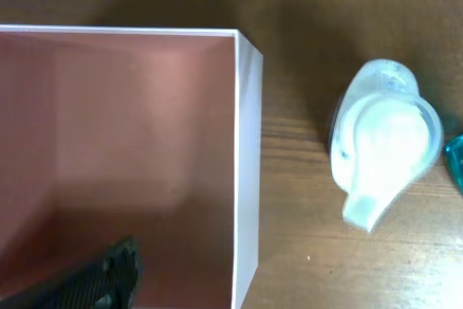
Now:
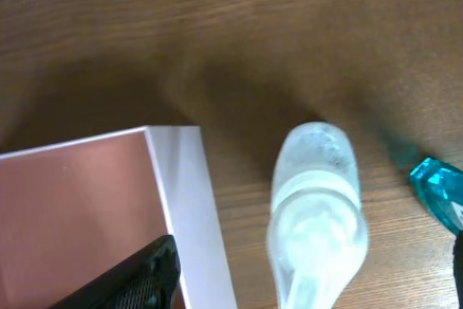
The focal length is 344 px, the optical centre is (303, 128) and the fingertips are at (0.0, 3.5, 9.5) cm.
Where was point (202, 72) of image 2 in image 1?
[277, 5]
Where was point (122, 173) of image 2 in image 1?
[184, 81]
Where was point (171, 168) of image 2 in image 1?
[245, 78]
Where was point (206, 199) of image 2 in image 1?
[257, 122]
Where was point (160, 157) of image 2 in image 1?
[240, 63]
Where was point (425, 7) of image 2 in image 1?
out of view
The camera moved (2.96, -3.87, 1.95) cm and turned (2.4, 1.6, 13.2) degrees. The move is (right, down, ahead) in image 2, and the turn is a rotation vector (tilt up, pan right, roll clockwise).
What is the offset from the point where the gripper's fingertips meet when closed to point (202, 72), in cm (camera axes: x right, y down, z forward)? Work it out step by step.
Same point in image 1: (277, 5)
Lens distortion: small
With the camera's turn undone = (277, 5) rotated by (-2.4, -1.6, -13.2) degrees = (242, 31)
Parallax in y = 31 - 72 = -41 px
Pixels from centre = 31 - 128 = -97 px
Depth = (focal length · move down - pixels from centre · move ahead) / parallax = (344 · (-3.87) - (-97) · 1.95) / (-41) = (-1331.28 - (-189.15)) / (-41) = -1142.13 / (-41) = 27.9 cm
Right of the camera = (x - centre x) · depth / focal length = (202 - 303) · 27.9 / 344 = -8.2 cm
Down from the camera = (y - centre y) · depth / focal length = (72 - 128) · 27.9 / 344 = -4.5 cm
From the fingertips = (right, down, depth) - fingertips = (-8.2, -4.5, 27.9) - (0.0, 3.5, 9.5) = (-8.2, -8.0, 18.4) cm
Between the fingers? no
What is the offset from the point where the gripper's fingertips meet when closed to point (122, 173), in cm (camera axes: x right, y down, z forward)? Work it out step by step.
Same point in image 1: (184, 81)
Lens distortion: small
With the camera's turn undone = (184, 81) rotated by (-2.4, -1.6, -13.2) degrees = (168, 125)
Parallax in y = 125 - 173 = -48 px
Pixels from centre = 125 - 128 = -3 px
Depth = (focal length · move down - pixels from centre · move ahead) / parallax = (344 · (-3.87) - (-3) · 1.95) / (-48) = (-1331.28 - (-5.85)) / (-48) = -1325.43 / (-48) = 27.6 cm
Right of the camera ≈ -14.7 cm
Down from the camera ≈ 3.5 cm
From the fingertips = (right, down, depth) - fingertips = (-14.7, 3.5, 27.6) - (0.0, 3.5, 9.5) = (-14.7, 0.0, 18.1) cm
Between the fingers? no
